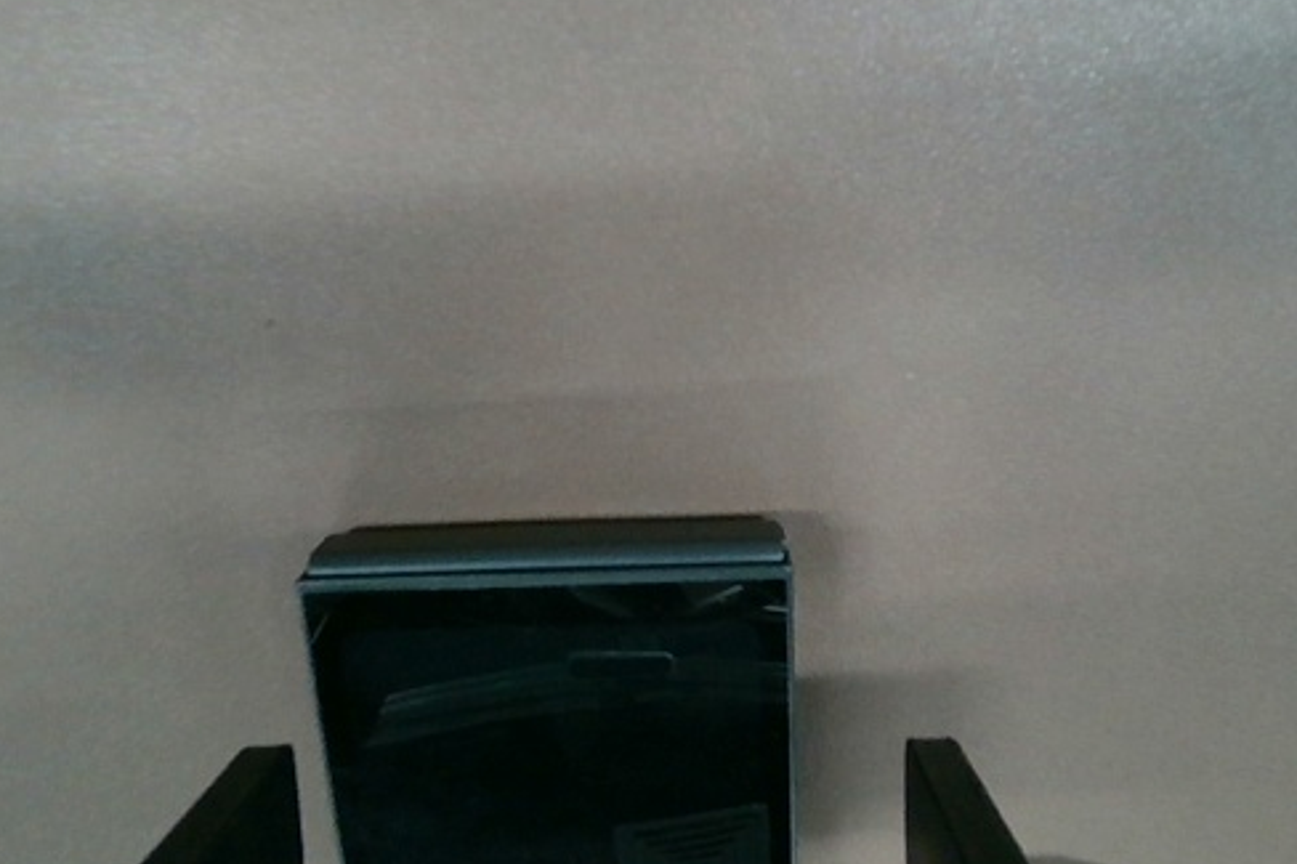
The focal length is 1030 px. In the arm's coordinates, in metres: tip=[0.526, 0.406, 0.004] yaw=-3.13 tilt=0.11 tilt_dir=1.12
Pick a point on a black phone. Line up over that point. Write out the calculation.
Black phone: at (546, 782)
Going straight down, the gripper lands at: (603, 761)
Offset right in the image ≈ -0.007 m
Offset up in the image ≈ 0.005 m (measured parallel to the ground, though from here the point appears below the landing spot)
Image right, in the arm's axes = (cos(yaw), sin(yaw)) = (cos(-3.13), sin(-3.13)) = (-1.000, -0.012)
Image up, in the arm's axes = (-sin(yaw), cos(yaw)) = (0.012, -1.000)
Move = offset right × image right + offset up × image up = -0.007 × (-1.000, -0.012) + 0.005 × (0.012, -1.000) = (0.007, -0.005) m
New position = tip + move = (0.526, 0.406) + (0.007, -0.005) = (0.533, 0.401) m
Length of the move = √(0.007² + (-0.005)²) = 0.009 m
Lined up to begin with (within 0.02 m)? 0.009 < 0.02, so yes
